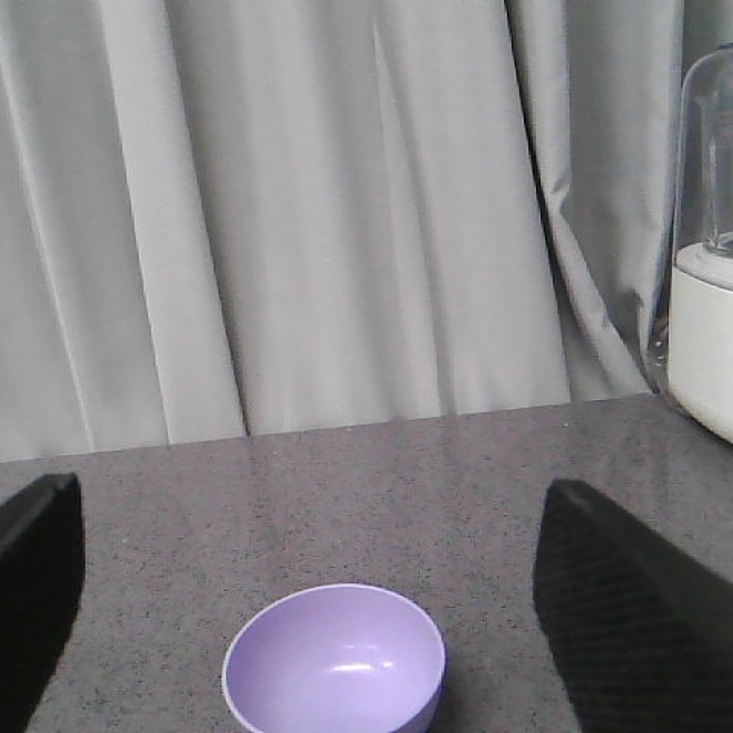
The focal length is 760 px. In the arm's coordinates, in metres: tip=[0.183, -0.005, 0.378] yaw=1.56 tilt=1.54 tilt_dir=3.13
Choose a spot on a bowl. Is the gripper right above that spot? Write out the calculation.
Bowl: pixel (335, 663)
Spot straight below the gripper: below the picture
Error right in the picture ≈ -0.016 m
Error up in the picture ≈ 0.283 m
Picture right, in the arm's axes = (cos(yaw), sin(yaw)) = (cos(1.56), sin(1.56)) = (0.011, 1.000)
Picture up, in the arm's axes = (-sin(yaw), cos(yaw)) = (-1.000, 0.011)
Move = error right · picture right + error up · picture up = -0.016 · (0.011, 1.000) + 0.283 · (-1.000, 0.011) = (-0.283, -0.013) m
Goal = tip + move = (0.183, -0.005) + (-0.283, -0.013) = (-0.100, -0.018) m
Length of the move = √((-0.283)² + (-0.013)²) = 0.283 m
Lined up (within 0.02 m)? 0.283 ≥ 0.02, so no
